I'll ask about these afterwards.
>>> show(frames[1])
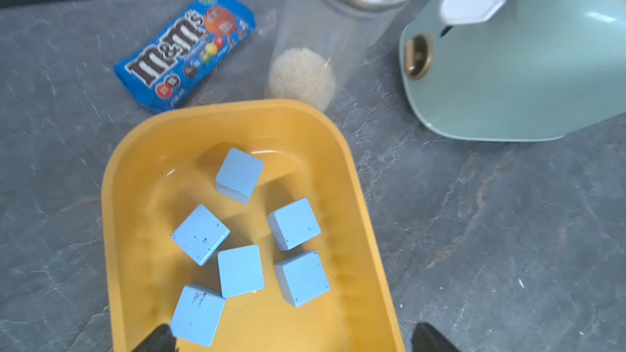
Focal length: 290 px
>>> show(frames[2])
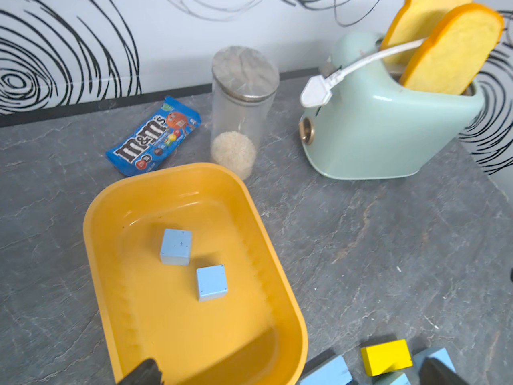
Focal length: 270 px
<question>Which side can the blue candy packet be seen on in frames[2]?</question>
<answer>Left.</answer>
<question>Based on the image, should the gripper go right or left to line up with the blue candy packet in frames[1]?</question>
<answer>Left.</answer>
